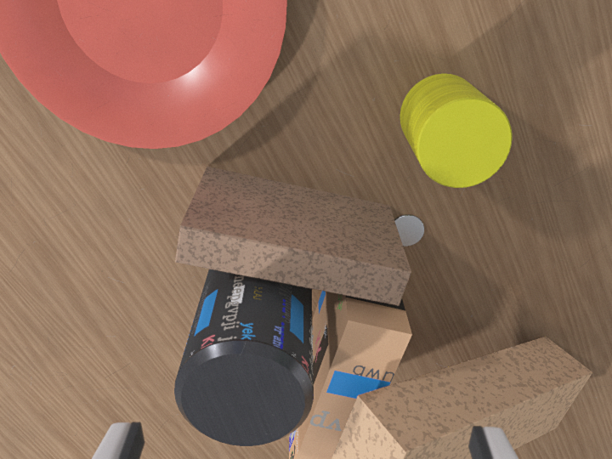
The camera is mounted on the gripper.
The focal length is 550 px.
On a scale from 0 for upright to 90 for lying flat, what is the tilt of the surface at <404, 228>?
approximately 90°
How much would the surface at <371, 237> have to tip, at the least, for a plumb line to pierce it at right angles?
approximately 90°
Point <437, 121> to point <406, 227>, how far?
approximately 10.0cm
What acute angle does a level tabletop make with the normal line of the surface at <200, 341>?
approximately 0°
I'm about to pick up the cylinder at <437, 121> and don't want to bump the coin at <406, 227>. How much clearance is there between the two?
approximately 4.2cm
